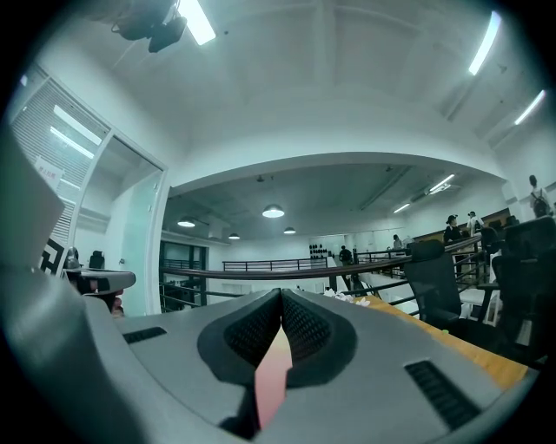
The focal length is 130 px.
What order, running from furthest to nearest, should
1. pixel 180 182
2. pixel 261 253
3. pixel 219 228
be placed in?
pixel 261 253 → pixel 219 228 → pixel 180 182

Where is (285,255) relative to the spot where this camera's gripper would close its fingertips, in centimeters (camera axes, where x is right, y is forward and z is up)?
(15.7, 575.1, -136.1)

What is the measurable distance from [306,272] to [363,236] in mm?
5400

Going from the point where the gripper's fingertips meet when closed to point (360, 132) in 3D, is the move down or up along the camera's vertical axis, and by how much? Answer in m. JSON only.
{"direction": "up", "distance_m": 1.200}

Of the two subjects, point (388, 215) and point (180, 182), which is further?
point (388, 215)

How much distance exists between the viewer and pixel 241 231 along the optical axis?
5.840 metres

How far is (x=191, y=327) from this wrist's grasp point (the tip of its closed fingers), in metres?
0.072

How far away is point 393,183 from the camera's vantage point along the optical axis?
128.57 inches

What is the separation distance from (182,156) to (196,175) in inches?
28.02

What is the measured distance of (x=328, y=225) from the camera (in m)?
5.340

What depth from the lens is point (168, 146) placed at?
1.489m

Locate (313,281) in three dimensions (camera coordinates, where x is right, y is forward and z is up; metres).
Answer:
(1.276, 5.074, -2.350)

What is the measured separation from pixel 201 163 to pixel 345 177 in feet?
11.087

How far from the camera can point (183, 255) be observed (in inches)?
188.81

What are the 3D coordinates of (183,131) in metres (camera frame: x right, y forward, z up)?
(-1.756, 1.726, 1.665)

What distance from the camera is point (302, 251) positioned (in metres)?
5.766

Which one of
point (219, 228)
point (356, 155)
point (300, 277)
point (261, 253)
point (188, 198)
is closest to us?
point (300, 277)

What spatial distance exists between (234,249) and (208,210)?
235.6cm

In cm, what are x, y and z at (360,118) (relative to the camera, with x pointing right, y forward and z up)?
(107.5, 133.9, 145.0)

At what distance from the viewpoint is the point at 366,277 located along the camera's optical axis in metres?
4.791

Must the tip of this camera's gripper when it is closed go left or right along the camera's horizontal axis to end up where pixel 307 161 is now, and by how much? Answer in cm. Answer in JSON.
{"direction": "right", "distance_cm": 30.5}

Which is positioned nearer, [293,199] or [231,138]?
[231,138]

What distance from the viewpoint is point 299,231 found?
216.30 inches

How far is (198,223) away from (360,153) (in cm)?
484.2

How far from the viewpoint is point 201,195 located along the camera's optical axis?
3679 mm

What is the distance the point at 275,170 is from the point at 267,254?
192.64 inches

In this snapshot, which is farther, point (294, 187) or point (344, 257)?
point (344, 257)
